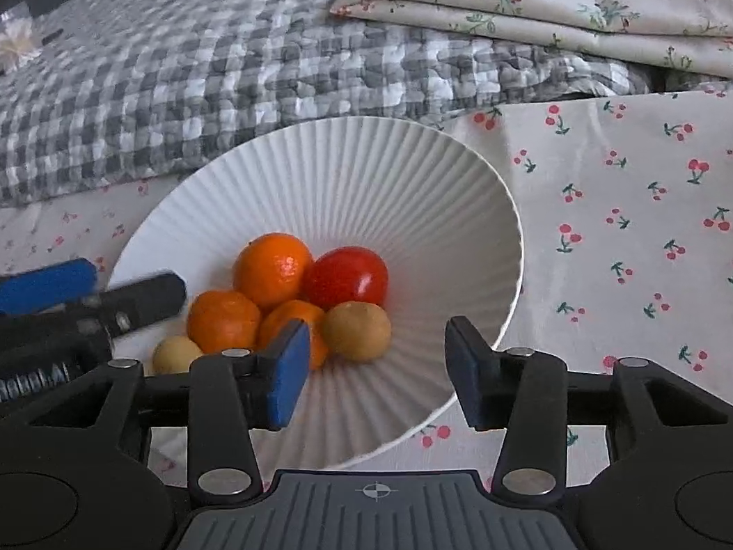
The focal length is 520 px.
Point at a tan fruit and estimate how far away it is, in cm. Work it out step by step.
Pixel: (356, 331)
Opposite edges: (321, 332), (392, 332)
Apparent span = 392 - 321 = 71 px
True span ≈ 3.0 cm
Distance from the camera = focal length × true span / apparent span = 520 × 3.0 / 71 = 22.0 cm
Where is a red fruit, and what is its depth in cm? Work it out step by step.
Pixel: (347, 276)
Opposite edges: (302, 280), (389, 275)
Apparent span = √((389 - 302)² + (280 - 275)²) = 87 px
True span ≈ 4.1 cm
Distance from the camera = focal length × true span / apparent span = 520 × 4.1 / 87 = 24.5 cm
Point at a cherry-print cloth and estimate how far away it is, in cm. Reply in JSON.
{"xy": [690, 225], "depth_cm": 23.4}
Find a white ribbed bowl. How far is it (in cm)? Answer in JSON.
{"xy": [377, 140], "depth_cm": 29.7}
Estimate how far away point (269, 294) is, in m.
0.238
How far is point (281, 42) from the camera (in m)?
0.384
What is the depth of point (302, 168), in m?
0.307
